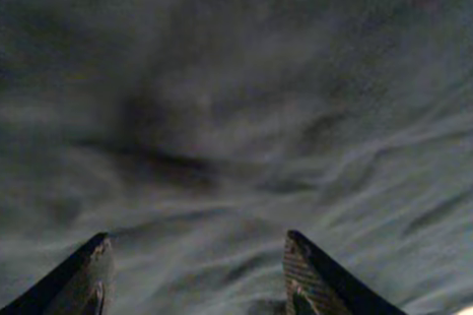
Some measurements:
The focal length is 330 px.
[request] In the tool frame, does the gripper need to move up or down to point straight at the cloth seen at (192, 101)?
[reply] Up
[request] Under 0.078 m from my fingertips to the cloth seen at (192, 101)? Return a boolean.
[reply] True
